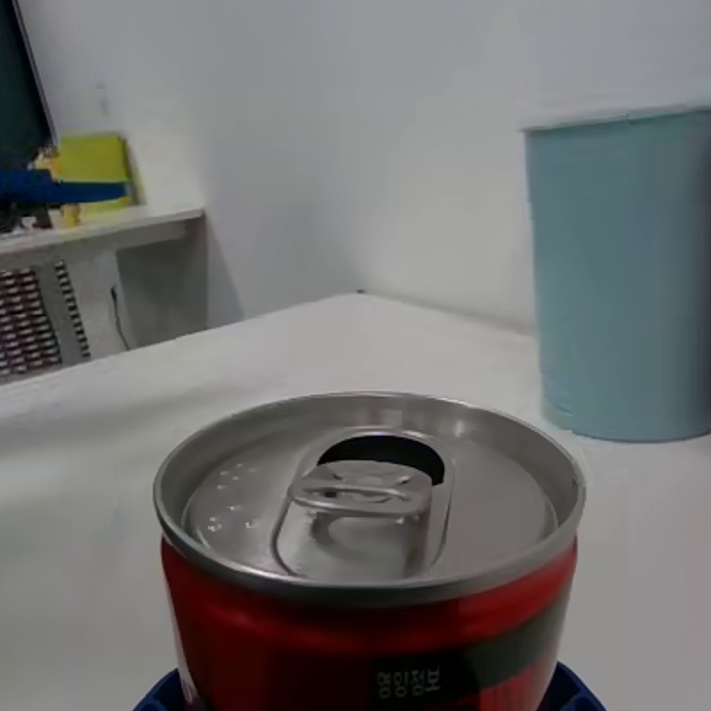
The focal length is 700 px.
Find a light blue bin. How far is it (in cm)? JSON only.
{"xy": [631, 246], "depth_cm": 44.9}
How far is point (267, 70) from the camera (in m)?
1.155
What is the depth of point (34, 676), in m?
0.355
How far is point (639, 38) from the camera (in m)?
0.564
